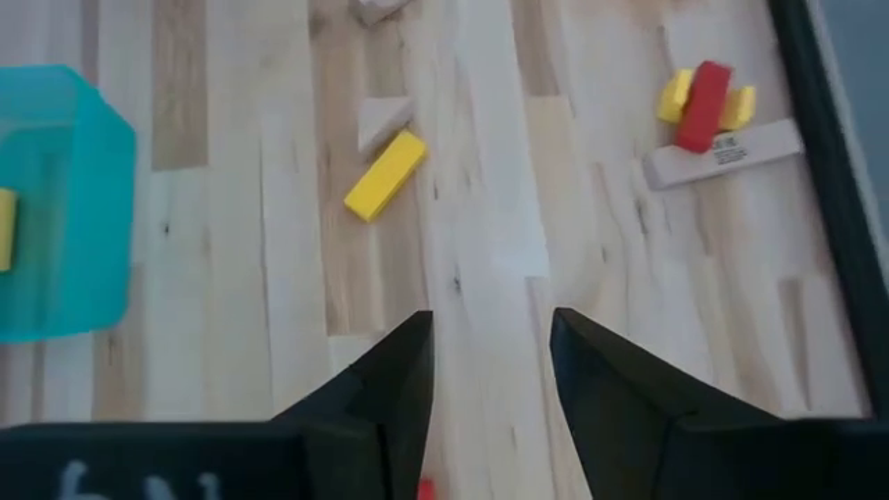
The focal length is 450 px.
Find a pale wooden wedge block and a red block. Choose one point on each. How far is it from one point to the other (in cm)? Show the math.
Pale wooden wedge block: at (752, 146), depth ~ 35.9 cm
Red block: at (709, 95), depth ~ 35.2 cm
Gap in the image plane ~ 5.5 cm
Depth gap = 35.9 - 35.2 = 0.7 cm
Distance = sqrt(gap in the image plane**2 + depth gap**2) = sqrt(5.5**2 + 0.7**2) = 5.5 cm
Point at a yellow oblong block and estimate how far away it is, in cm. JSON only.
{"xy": [7, 195], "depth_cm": 34.0}
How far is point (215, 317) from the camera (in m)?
0.343
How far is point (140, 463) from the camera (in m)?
0.036
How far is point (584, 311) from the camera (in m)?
0.348
